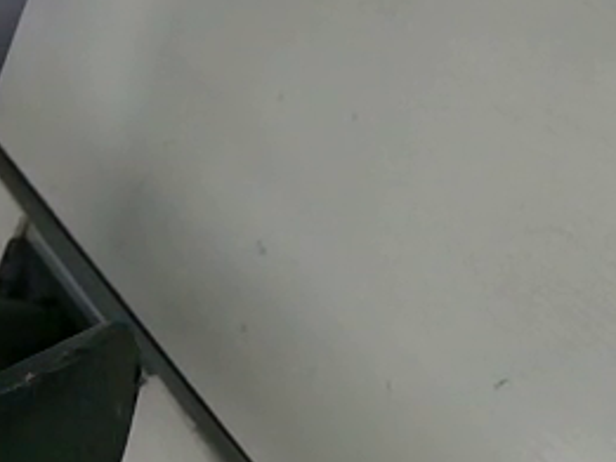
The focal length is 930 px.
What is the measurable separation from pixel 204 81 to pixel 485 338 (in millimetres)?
256

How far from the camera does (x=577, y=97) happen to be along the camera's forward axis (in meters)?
0.329

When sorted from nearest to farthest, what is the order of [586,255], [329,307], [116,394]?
[116,394] → [586,255] → [329,307]

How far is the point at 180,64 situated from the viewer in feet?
1.813

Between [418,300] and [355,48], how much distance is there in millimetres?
130

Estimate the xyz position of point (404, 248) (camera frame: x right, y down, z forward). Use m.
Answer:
(0.041, 0.007, 0.384)

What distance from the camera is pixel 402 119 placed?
0.400 metres

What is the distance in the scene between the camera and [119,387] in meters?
0.150

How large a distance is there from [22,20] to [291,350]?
1.457ft

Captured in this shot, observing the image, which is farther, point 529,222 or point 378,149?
point 378,149

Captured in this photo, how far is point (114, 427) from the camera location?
14.7cm

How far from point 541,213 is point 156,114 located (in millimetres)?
296

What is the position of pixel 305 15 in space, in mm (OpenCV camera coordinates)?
(0, -108, 467)

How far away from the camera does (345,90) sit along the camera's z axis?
432mm

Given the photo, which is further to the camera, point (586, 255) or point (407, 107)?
point (407, 107)

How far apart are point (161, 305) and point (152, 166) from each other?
8.6 centimetres

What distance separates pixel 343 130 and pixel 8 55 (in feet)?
1.397

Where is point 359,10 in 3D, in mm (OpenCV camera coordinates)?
(25, -103, 435)

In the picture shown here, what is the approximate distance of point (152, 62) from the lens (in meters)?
0.579

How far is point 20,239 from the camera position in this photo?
653 mm

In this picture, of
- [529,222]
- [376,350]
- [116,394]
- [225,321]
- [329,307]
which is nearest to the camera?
[116,394]

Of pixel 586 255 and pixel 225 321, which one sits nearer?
pixel 586 255

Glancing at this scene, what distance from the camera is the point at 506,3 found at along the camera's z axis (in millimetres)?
364
